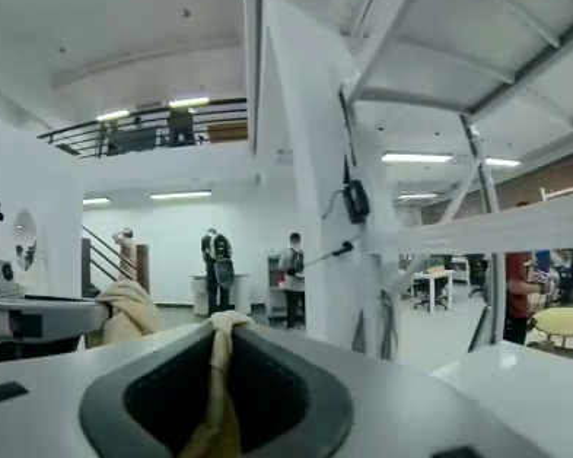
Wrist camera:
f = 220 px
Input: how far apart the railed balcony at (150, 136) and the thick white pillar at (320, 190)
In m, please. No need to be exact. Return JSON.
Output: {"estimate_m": 3.74}
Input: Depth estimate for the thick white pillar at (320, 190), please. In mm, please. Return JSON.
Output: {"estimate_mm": 647}
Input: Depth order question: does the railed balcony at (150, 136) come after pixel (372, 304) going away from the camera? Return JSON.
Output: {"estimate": true}
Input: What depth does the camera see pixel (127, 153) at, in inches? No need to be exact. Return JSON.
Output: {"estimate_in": 114}
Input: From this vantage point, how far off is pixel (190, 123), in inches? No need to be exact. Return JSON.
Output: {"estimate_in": 131}
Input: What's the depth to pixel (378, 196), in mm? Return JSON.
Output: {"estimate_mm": 646}
